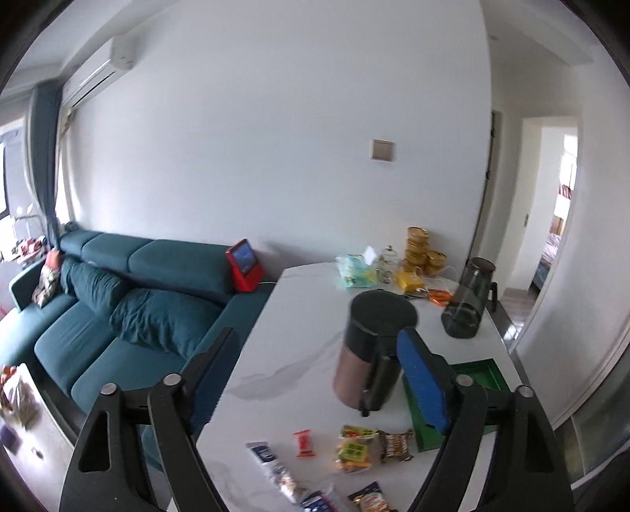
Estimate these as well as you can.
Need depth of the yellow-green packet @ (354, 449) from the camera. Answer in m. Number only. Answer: 0.335
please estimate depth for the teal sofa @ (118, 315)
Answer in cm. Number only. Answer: 97.1
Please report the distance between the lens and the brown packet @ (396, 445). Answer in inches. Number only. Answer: 13.8
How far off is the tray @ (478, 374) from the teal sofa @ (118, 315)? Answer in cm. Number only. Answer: 159.8
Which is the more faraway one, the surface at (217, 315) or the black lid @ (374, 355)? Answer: surface at (217, 315)
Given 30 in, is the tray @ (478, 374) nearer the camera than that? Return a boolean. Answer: true
